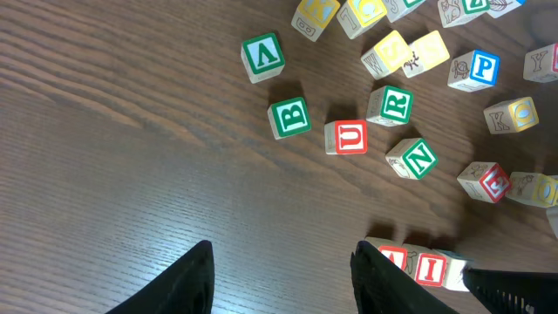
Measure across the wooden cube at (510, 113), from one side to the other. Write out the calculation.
Actual size: about 3.3 cm
Opposite edges: (506, 101), (516, 132)
Apparent size = sqrt((516 - 506)^2 + (132 - 101)^2) = 33 px
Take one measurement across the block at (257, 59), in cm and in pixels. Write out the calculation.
Actual size: about 3.3 cm
Opposite edges: (244, 64), (280, 51)
Apparent size = sqrt((280 - 244)^2 + (64 - 51)^2) = 38 px
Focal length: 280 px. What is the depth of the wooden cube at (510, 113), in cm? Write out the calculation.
Distance = focal length * actual size / apparent size = 280 * 3.3 / 33 = 28.0 cm
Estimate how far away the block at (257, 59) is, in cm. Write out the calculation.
Distance = focal length * actual size / apparent size = 280 * 3.3 / 38 = 24.3 cm
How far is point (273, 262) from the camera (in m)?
0.276
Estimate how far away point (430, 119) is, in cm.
30.1
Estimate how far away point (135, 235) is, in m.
0.256
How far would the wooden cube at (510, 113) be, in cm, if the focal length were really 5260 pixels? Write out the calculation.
Distance = focal length * actual size / apparent size = 5260 * 3.3 / 33 = 526.0 cm
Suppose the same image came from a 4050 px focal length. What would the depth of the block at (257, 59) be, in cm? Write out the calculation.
Distance = focal length * actual size / apparent size = 4050 * 3.3 / 38 = 351.7 cm
